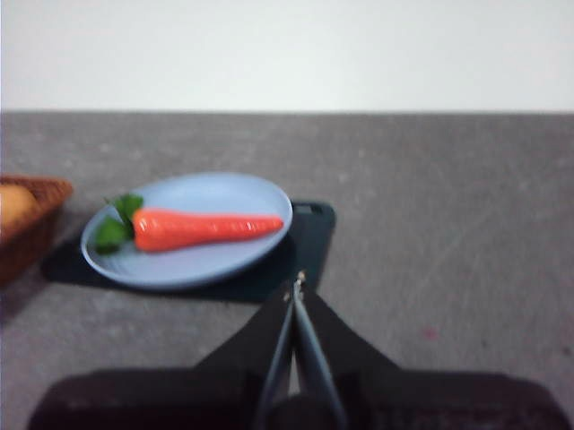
Operator: I need the actual distance from the carrot at x=202, y=229 to the table at x=466, y=233, not the on-screen one. Report lengths in centimetres.
Robot: 26.0
Operator: Of the two, pixel x=326, y=335 and the plate at x=225, y=192, which is closest to the camera?
Robot: pixel x=326, y=335
Operator: What's the depth of the table at x=466, y=233 in this frame in centimetres?
Robot: 40.4
Operator: Which has the larger distance to the camera, pixel x=152, y=348 or the carrot at x=202, y=229?
Robot: carrot at x=202, y=229
Operator: Depth of pixel x=479, y=47 from the viewer in centimetres?
Robot: 66.3
Operator: At what distance from the camera does pixel x=517, y=270 appear in centimetres?
Robot: 35.4
